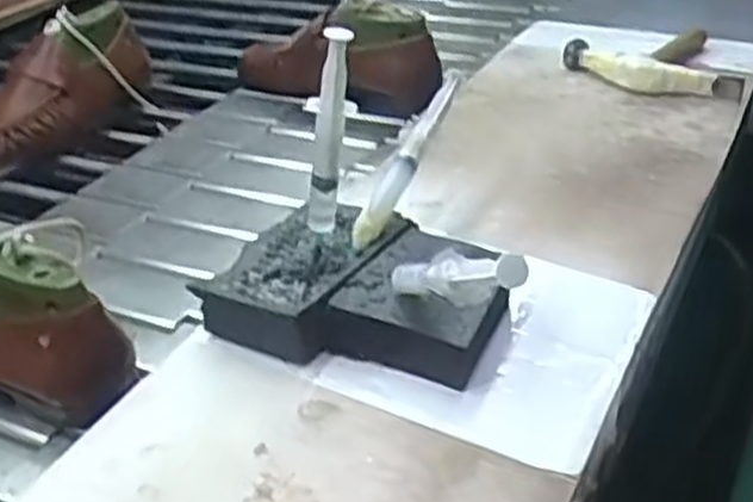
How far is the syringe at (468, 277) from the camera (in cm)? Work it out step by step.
Edges: (391, 271), (525, 283)
Physical size ≈ 6.7 cm
Size in the image = √((525 - 391)² + (283 - 271)²) = 135 px
Focal length ≈ 940 px
Depth = focal length · physical size / size in the image = 940 · 6.7 / 135 = 46.7 cm
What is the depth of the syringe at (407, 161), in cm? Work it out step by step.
Edges: (450, 73), (357, 250)
Physical size ≈ 13.1 cm
Size in the image = √((450 - 357)² + (250 - 73)²) = 200 px
Depth = focal length · physical size / size in the image = 940 · 13.1 / 200 = 61.6 cm
